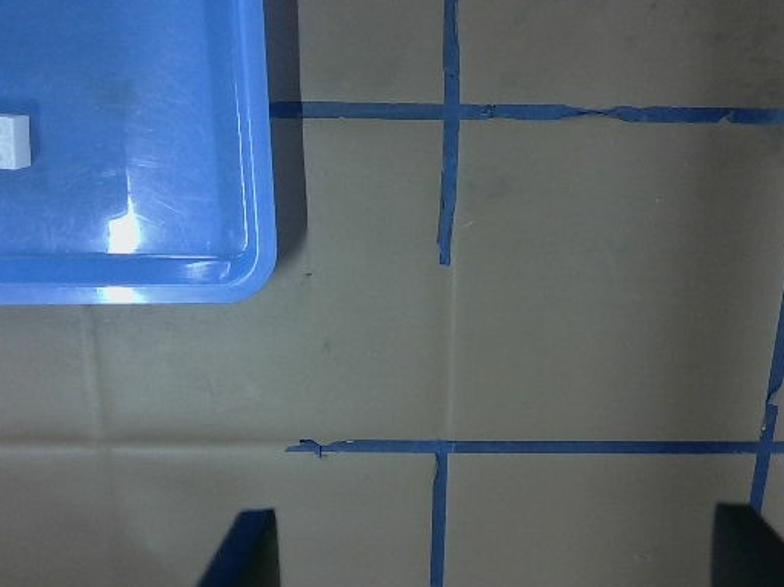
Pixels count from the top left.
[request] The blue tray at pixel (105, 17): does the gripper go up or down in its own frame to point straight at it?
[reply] You'd move up.
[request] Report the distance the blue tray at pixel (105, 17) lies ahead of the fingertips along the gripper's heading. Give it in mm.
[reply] 298 millimeters forward.
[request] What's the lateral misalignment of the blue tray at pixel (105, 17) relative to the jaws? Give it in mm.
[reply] Approximately 217 millimeters left.
